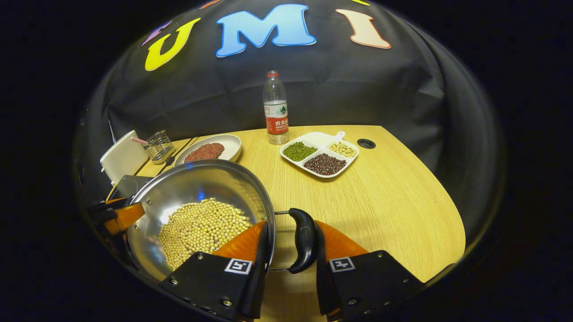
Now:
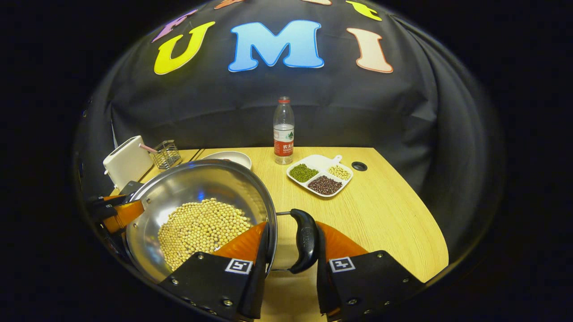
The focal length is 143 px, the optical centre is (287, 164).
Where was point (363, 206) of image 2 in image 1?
[373, 189]
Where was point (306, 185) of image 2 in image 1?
[302, 164]
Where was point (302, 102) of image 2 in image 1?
[296, 78]
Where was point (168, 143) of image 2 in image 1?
[161, 133]
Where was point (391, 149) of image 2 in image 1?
[400, 127]
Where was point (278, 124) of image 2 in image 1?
[268, 100]
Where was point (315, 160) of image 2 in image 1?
[314, 138]
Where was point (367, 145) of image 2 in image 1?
[373, 122]
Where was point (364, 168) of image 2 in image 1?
[372, 146]
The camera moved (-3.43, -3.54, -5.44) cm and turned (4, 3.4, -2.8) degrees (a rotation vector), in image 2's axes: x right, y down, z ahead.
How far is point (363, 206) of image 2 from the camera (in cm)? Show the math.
In image 1: (373, 189)
Lens distortion: too large to triangulate
Estimated depth ~ 28.6 cm
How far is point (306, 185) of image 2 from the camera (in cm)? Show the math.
In image 1: (302, 164)
Lens distortion: small
With the camera's turn undone = (302, 164) rotated by (-4, -3.4, 2.8) degrees = (293, 175)
Parallax in x = 293 - 306 = -13 px
Pixels from centre = 293 - 287 = 6 px
Depth = (focal length * move right - pixels from centre * move ahead) / parallax = (143 * (-3.43) - 6 * (-5.44)) / (-13) = (-490.49 - (-32.64)) / (-13) = -457.85 / (-13) = 35.2 cm
